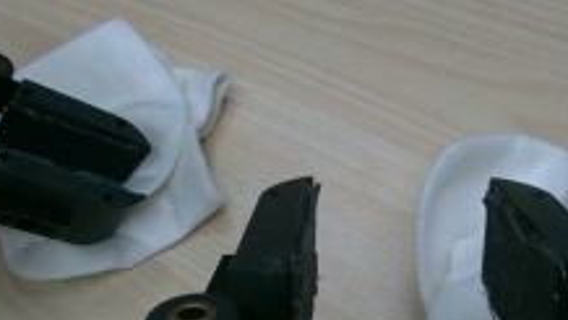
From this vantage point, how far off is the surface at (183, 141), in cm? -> 19.6 cm
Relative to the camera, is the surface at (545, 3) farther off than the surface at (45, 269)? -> yes
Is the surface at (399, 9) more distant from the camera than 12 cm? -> yes
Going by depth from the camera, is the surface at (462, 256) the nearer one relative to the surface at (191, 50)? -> yes
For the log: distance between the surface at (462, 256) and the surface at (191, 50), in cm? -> 14.6 cm
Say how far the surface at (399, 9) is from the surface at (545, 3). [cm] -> 6.1 cm
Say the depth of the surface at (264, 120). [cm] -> 20.9 cm
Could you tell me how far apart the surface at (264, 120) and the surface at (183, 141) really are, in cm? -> 3.1 cm
